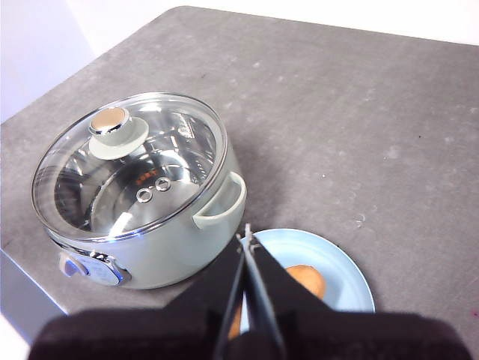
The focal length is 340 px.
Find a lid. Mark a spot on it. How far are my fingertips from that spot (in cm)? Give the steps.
Where the fingertips would meet: pixel (245, 244), depth ≈ 13.4 cm
Lid: pixel (130, 165), depth ≈ 51.0 cm
Ahead = object depth − fingertip depth = 51.0 − 13.4 = 37.6 cm
Right of the fingertips ≈ -17.3 cm
Down from the fingertips ≈ -4.6 cm
Distance = √(ahead² + right² + down²) = √(37.6² + (-17.3)² + (-4.6)²) = 41.6 cm
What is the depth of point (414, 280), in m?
0.393
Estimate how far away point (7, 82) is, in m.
1.290
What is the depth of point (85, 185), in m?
0.463
